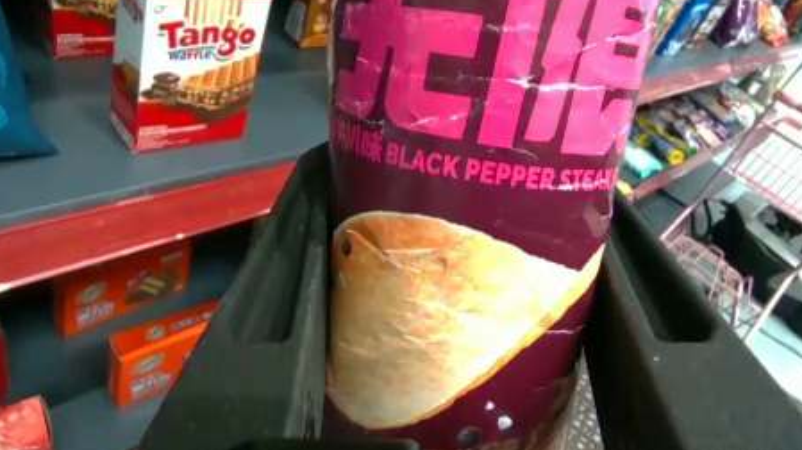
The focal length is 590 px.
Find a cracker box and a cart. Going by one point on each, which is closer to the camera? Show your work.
Cracker box: at (193, 8), depth ≈ 41.2 cm
Cart: at (774, 158), depth ≈ 174.3 cm
Depths: 41.2 < 174.3
Closer: cracker box
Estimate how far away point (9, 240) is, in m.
0.381
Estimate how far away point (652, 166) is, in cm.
164.8
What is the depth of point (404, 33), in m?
0.079
